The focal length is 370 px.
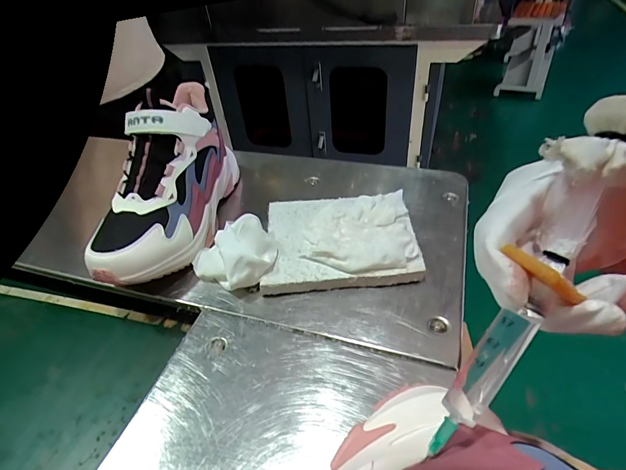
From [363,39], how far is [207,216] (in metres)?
1.253

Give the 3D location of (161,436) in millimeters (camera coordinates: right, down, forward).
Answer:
(-111, 148, 273)

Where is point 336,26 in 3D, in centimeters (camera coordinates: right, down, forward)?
(8.7, -75.6, 134.9)

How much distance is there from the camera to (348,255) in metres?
0.359

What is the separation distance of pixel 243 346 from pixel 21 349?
0.828 feet

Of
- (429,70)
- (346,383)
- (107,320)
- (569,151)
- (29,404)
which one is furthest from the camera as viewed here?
(429,70)

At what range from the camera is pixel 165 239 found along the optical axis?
0.373 m

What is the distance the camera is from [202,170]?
1.412ft

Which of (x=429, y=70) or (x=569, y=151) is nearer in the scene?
(x=569, y=151)

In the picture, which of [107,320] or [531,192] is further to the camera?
[107,320]

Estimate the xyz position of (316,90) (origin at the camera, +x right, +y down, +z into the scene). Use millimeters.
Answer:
(15, -595, 1536)

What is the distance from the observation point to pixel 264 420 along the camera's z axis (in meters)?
0.275

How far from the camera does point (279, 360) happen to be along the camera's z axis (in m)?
0.312

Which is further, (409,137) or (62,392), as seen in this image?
(409,137)

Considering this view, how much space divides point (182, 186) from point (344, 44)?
4.292ft

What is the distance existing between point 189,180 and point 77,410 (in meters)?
0.242

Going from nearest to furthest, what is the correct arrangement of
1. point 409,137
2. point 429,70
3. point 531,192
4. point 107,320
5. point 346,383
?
point 531,192 → point 346,383 → point 107,320 → point 429,70 → point 409,137

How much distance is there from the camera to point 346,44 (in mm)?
1465

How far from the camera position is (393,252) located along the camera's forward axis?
1.170ft

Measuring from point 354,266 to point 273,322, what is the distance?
0.091 metres

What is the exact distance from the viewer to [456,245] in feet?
1.315

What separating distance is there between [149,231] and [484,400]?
12.55 inches

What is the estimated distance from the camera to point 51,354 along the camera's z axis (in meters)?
0.379
